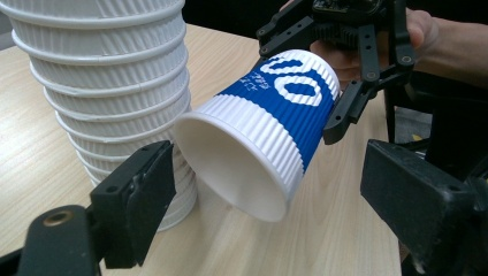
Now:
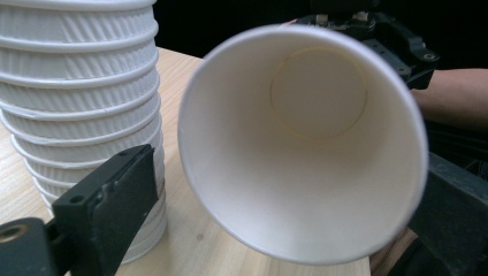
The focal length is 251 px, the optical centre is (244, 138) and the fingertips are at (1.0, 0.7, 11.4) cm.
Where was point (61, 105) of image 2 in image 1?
[99, 81]
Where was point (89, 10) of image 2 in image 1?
out of view
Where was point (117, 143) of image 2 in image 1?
[152, 117]
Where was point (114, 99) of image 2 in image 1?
[147, 74]
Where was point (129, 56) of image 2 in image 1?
[159, 30]
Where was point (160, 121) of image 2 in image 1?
[189, 96]
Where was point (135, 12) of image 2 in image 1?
out of view
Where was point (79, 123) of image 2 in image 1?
[117, 99]
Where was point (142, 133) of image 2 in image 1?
[173, 108]
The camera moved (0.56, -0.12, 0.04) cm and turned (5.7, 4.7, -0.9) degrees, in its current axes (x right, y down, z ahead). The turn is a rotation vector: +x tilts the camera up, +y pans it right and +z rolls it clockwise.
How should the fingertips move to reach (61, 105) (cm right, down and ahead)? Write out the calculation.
In image 1: (99, 81)
Lens distortion: small
Corrected for the turn = (99, 81) rotated by (-5.7, -4.7, 0.9) degrees = (74, 102)
Parallax in x = 74 - 61 = 13 px
Pixels from centre = 74 - 244 = -170 px
Depth = (focal length * move right - pixels from centre * move ahead) / parallax = (251 * 0.56 - (-170) * 0.04) / 13 = (140.56 - (-6.8)) / 13 = 147.36 / 13 = 11.3 cm
Right of the camera = (x - centre x) * depth / focal length = (61 - 244) * 11.3 / 251 = -8.2 cm
Down from the camera = (y - centre y) * depth / focal length = (105 - 138) * 11.3 / 251 = -1.5 cm
Offset = (right, down, depth) - fingertips = (-8.2, -1.5, 11.3) - (1.0, 0.7, 11.4) = (-9.2, -2.2, -0.1) cm
Between the fingers? no
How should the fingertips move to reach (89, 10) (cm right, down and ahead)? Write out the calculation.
In image 1: out of view, so can't triangulate
Depth by eye ≈ 9.4 cm
Right of the camera = (x - centre x) * depth / focal length = (89 - 244) * 9.4 / 251 = -5.8 cm
Down from the camera = (y - centre y) * depth / focal length = (10 - 138) * 9.4 / 251 = -4.8 cm
Offset = (right, down, depth) - fingertips = (-5.8, -4.8, 9.4) - (1.0, 0.7, 11.4) = (-6.8, -5.5, -2.0) cm
Between the fingers? no
